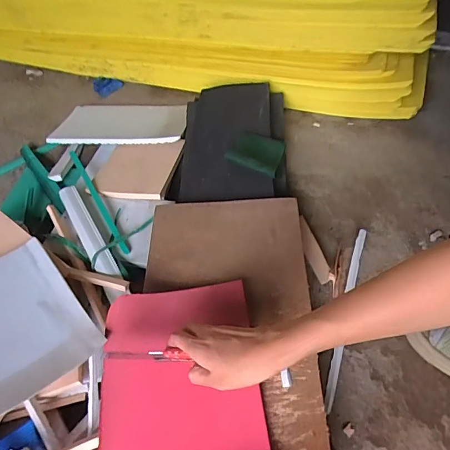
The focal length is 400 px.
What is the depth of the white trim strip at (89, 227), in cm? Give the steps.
Edges: (63, 188), (110, 275)
Real size ≈ 15.9 cm
Apparent size = √((110 - 63)² + (275 - 188)²) = 99 px
Distance from the camera = focal length · real size / apparent size = 400 · 15.9 / 99 = 64.2 cm
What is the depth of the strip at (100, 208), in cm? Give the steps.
Edges: (71, 151), (127, 253)
Real size ≈ 20.3 cm
Apparent size = √((127 - 71)² + (253 - 151)²) = 116 px
Distance from the camera = focal length · real size / apparent size = 400 · 20.3 / 116 = 70.0 cm
